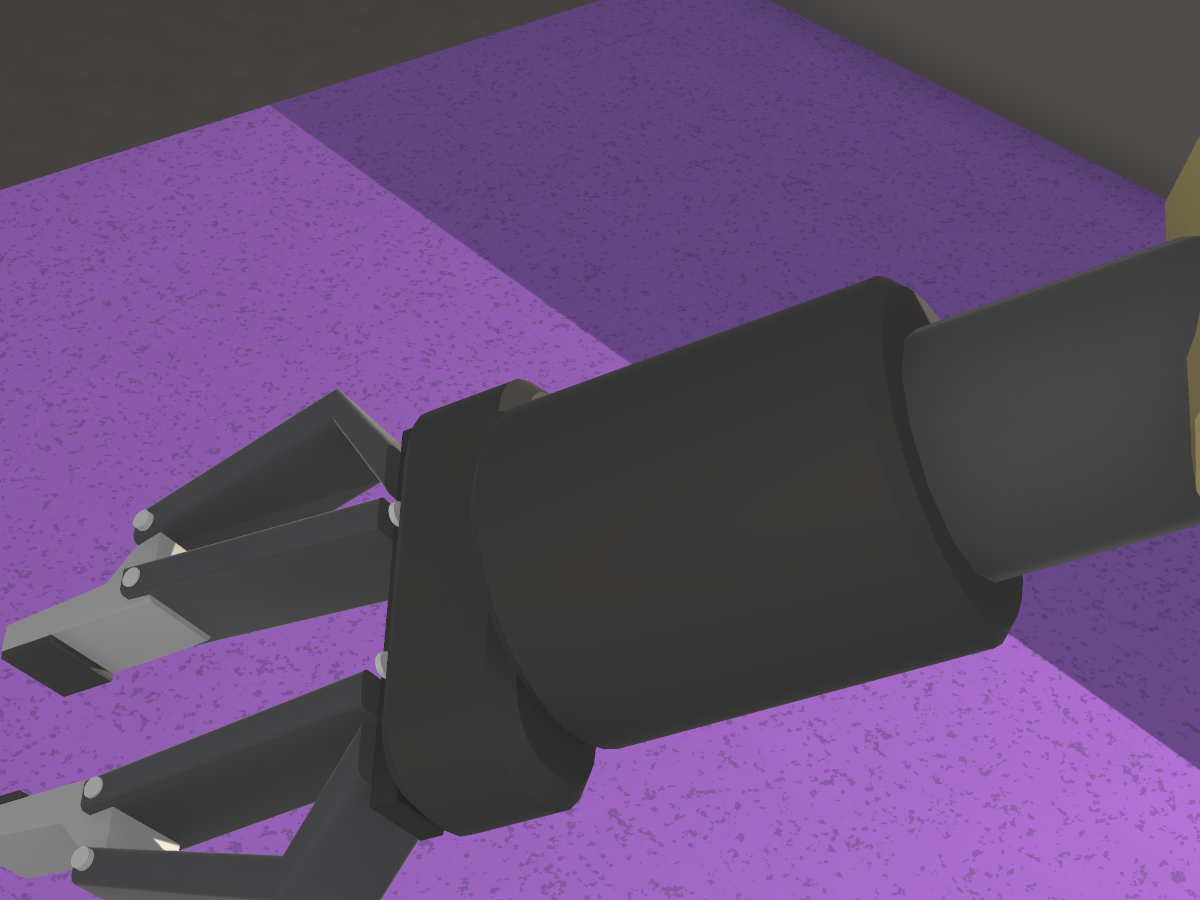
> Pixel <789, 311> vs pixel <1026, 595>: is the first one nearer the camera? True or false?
true
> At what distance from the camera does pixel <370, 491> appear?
101.5cm
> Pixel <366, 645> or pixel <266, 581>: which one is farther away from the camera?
pixel <366, 645>
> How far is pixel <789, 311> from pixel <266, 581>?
13.4cm
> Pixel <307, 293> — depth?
116.5cm
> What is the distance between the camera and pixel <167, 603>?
41.8cm
